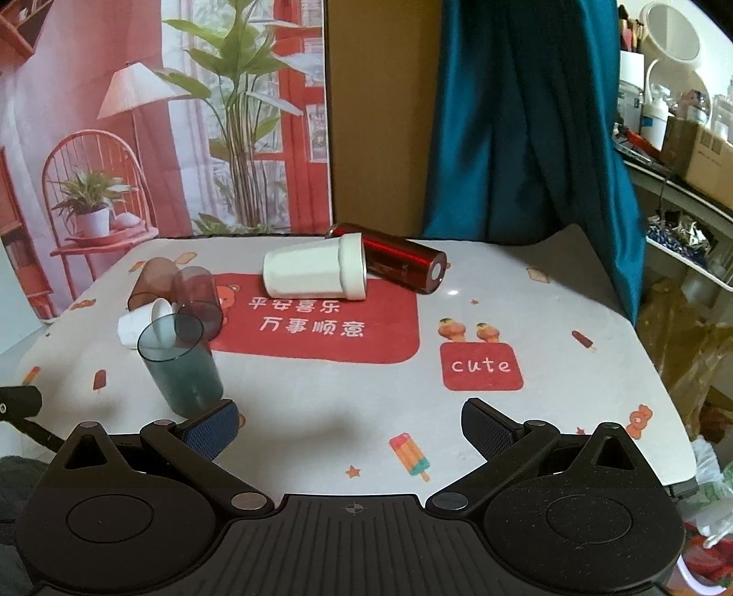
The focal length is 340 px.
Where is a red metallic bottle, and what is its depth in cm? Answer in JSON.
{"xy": [403, 264], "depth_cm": 47.0}
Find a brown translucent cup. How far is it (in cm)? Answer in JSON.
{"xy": [151, 280], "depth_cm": 42.8}
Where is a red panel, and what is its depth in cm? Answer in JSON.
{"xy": [321, 321], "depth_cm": 44.3}
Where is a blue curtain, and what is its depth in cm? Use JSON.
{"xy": [527, 119], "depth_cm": 40.7}
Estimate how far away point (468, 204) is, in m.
0.581
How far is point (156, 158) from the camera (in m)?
0.707
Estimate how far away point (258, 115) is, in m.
0.680
